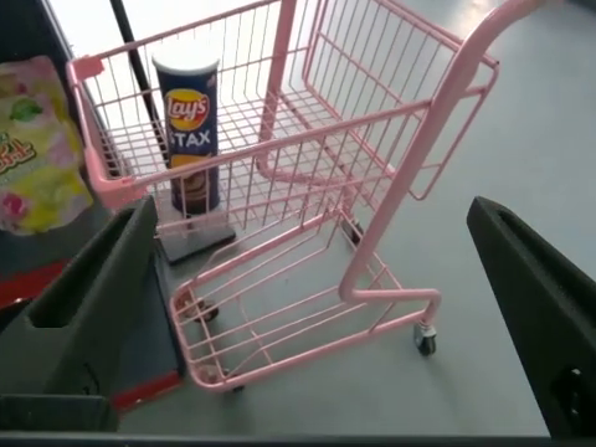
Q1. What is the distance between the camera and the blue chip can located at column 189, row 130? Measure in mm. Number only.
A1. 429

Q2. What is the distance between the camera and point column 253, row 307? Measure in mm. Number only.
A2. 1094

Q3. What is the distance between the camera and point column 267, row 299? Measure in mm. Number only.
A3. 1109

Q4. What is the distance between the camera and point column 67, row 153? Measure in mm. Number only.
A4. 585

